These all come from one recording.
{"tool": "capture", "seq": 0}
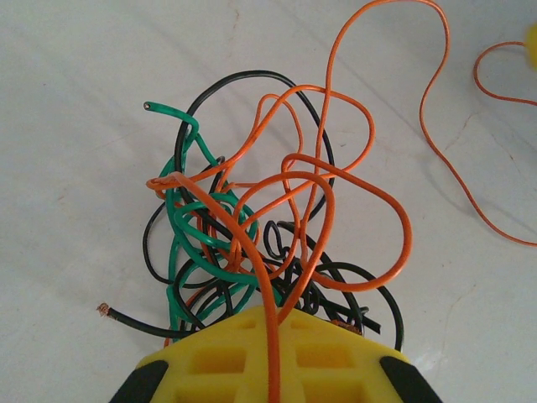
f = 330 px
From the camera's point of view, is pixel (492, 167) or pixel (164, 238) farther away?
pixel (492, 167)

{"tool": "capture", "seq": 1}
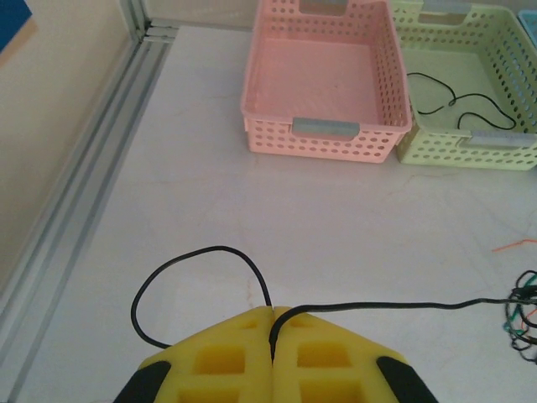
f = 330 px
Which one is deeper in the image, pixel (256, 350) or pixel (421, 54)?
pixel (421, 54)

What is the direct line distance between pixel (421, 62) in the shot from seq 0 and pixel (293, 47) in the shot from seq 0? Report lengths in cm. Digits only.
8.4

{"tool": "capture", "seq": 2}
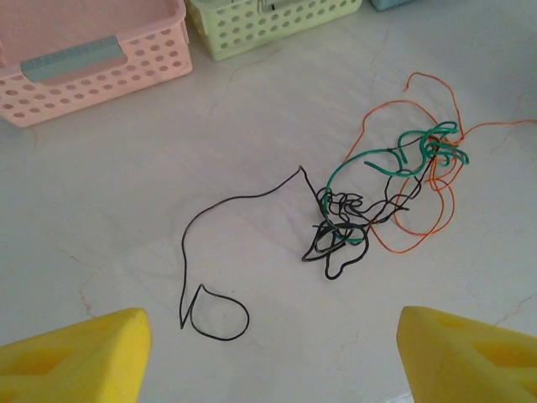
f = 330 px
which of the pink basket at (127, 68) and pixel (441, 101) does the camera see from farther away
pixel (441, 101)

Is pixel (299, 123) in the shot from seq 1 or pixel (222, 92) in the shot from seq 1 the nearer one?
pixel (299, 123) in the shot from seq 1

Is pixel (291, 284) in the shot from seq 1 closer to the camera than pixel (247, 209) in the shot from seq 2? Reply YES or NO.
NO

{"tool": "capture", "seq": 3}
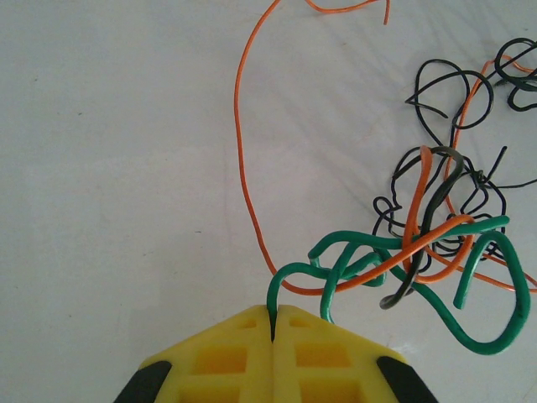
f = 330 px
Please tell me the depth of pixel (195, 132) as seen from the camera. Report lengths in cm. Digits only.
16.9

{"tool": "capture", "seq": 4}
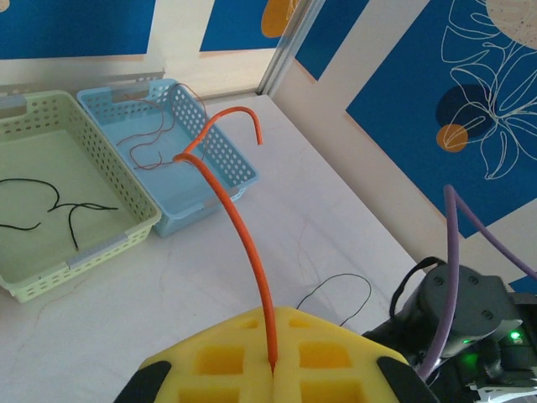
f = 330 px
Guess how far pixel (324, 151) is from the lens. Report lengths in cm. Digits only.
92.6

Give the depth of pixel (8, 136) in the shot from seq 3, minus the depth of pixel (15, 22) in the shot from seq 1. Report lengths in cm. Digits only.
-23.0

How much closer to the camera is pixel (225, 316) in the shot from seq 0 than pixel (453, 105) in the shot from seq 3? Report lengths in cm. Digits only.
6.7

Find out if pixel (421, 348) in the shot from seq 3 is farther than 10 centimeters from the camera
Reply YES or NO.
YES

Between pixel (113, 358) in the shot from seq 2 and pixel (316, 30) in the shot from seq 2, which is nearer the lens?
pixel (113, 358) in the shot from seq 2

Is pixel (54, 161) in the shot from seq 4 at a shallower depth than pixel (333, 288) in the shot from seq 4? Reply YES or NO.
YES

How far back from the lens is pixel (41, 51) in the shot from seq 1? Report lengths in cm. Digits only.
42.1

